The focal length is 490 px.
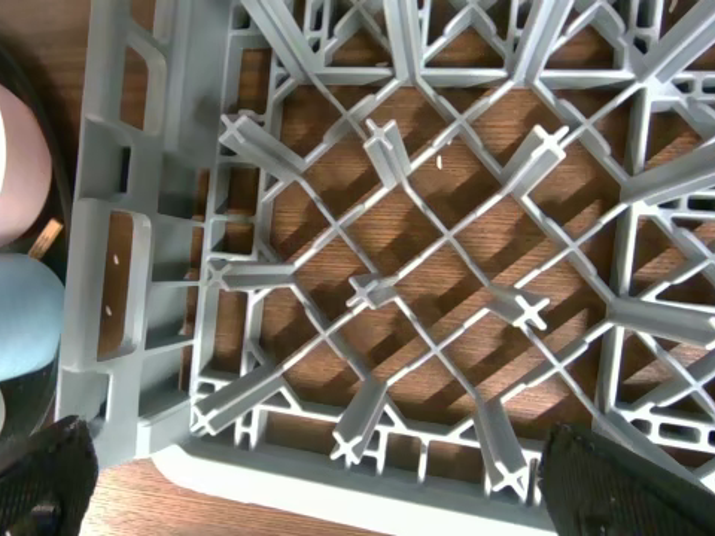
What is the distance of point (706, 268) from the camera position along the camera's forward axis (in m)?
0.221

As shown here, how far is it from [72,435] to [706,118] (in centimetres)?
25.8

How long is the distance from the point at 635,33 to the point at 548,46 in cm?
5.7

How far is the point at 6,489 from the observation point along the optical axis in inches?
2.56

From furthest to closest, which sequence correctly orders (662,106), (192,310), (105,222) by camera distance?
(192,310) > (662,106) > (105,222)

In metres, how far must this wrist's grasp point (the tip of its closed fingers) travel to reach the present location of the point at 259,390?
0.143

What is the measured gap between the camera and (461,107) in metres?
0.246

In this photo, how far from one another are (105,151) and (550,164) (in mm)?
168

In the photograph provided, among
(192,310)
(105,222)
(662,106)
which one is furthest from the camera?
(192,310)

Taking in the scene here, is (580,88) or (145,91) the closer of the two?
(580,88)

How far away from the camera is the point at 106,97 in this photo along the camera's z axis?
18.2cm

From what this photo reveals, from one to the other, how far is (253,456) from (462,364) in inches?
4.67

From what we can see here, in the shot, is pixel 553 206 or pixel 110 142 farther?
pixel 553 206

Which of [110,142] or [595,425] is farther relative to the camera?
[595,425]

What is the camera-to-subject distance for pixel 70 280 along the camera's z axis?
0.181 meters

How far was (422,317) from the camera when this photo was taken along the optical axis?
0.823 feet

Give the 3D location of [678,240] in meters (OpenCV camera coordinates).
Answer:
(0.141, -0.012, 0.223)

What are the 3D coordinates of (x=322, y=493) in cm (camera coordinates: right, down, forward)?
(-1.7, 11.1, 23.7)

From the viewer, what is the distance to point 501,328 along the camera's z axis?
243mm

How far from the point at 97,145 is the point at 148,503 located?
219mm

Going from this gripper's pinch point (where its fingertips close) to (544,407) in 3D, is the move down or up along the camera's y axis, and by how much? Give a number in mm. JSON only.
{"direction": "down", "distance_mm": 32}

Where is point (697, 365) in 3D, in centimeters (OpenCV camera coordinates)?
(14.9, 4.3, 22.4)

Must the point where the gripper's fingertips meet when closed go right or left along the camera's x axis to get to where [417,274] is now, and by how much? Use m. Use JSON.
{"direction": "right", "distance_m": 0.038}

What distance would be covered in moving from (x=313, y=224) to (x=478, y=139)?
9.4 centimetres

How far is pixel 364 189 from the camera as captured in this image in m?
0.255

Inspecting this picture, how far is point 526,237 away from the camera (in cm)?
24.1

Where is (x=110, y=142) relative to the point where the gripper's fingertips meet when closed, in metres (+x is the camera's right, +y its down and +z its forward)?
(-0.093, -0.086, 0.095)
